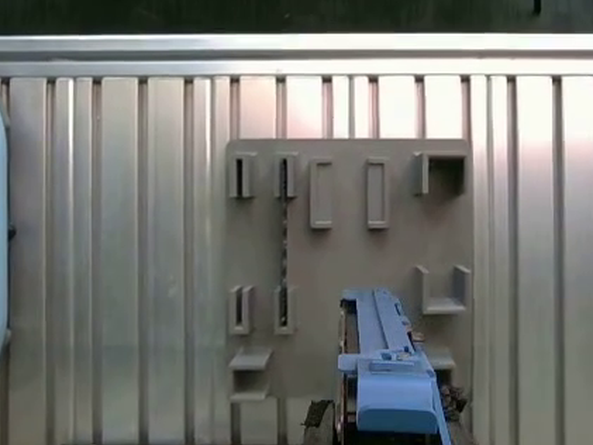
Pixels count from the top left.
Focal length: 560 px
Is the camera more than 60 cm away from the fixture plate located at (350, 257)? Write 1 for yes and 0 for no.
0
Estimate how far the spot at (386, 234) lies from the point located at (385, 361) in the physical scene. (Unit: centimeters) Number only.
32.1
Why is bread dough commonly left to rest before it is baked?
Resting allows the yeast to produce gas, which makes the dough rise.
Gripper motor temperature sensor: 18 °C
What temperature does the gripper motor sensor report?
18 °C
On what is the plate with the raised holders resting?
On the ribbed silver surface
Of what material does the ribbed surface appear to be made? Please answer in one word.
Metal
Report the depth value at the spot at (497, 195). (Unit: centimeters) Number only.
46.4
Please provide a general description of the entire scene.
A grey plate with several raised holders and slots rests on a ribbed, silver-coloured metal surface. A blue mechanical part, which appears to belong to the gripper, extends into view from the bottom edge. A dark area is visible along the top of the photo.
